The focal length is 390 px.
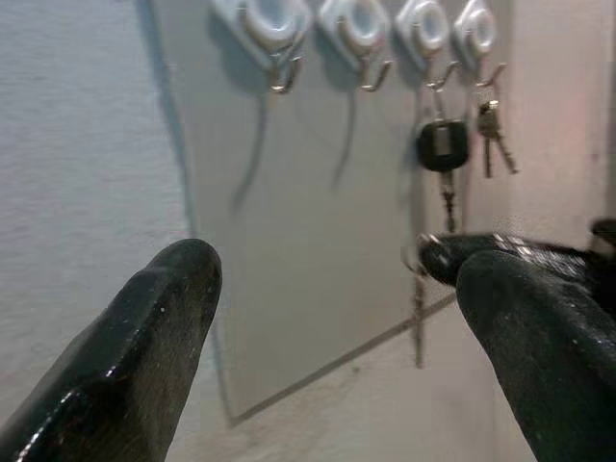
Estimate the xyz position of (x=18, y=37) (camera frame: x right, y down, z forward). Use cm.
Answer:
(-11.0, -7.2, 14.5)

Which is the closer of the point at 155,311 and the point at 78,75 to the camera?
the point at 155,311

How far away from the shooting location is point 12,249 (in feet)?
0.49

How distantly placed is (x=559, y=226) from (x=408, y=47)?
33.7 cm

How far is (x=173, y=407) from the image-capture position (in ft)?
0.24

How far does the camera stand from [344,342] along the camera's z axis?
0.867ft

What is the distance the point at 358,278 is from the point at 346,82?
124 mm

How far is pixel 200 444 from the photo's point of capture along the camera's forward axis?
0.21 m

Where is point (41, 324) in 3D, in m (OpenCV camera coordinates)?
(-0.112, 0.039, 0.160)

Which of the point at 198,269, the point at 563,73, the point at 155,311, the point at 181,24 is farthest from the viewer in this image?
the point at 563,73

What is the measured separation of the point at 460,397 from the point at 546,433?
0.34 meters

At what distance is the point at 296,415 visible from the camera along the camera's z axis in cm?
24.9

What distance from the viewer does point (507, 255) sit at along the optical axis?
94 mm

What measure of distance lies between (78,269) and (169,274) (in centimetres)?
11.4

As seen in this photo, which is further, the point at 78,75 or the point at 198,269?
the point at 78,75

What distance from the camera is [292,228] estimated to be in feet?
0.73

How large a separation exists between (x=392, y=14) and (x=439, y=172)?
4.25 inches

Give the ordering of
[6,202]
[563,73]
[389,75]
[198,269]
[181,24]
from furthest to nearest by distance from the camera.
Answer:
[563,73] → [389,75] → [181,24] → [6,202] → [198,269]

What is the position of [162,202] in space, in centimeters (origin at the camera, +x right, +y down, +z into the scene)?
(-7.0, -1.3, 18.1)

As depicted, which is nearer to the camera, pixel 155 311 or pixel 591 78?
pixel 155 311

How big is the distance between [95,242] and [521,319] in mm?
163

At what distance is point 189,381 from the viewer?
0.275ft

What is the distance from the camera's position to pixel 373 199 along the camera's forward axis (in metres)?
0.26
